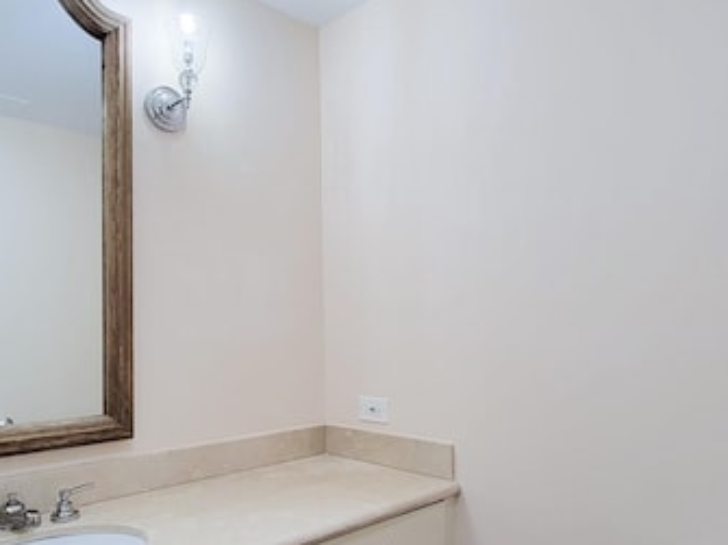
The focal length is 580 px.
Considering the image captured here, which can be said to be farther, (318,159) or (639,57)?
(318,159)

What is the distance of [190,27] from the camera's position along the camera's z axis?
5.84ft

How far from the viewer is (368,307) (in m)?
2.04

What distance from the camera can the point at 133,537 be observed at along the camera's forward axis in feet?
4.17

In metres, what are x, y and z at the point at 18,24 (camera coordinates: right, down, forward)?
(-0.91, -0.64, 1.51)

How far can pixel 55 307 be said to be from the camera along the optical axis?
1494mm

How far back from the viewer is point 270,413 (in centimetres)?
196

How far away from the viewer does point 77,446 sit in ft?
4.76

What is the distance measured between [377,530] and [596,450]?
592 mm

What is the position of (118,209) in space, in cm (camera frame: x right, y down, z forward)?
(-70, -17, 160)

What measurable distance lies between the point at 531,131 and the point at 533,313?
0.50 meters

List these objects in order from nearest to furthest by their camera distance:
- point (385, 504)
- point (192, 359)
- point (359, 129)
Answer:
point (385, 504)
point (192, 359)
point (359, 129)

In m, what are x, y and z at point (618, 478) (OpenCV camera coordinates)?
(0.62, 0.51, 1.45)

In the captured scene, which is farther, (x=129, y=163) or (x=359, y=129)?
(x=359, y=129)

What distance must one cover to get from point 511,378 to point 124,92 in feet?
4.50

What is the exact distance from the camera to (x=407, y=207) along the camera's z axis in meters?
1.95

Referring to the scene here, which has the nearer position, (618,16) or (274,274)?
(618,16)

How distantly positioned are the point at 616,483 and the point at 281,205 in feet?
4.44

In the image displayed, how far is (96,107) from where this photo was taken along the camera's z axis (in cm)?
163

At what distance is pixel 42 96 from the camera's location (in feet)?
5.08

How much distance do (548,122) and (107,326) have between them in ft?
4.38

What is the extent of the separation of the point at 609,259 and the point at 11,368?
1.54m

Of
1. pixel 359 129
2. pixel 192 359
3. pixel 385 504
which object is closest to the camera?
pixel 385 504
